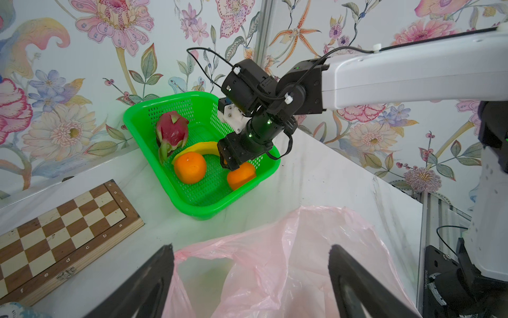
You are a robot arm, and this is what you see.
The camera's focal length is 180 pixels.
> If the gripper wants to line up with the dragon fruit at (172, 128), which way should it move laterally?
Left.
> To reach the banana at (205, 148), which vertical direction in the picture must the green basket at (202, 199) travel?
Up.
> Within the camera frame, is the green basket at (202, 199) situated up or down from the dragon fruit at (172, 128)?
Down.
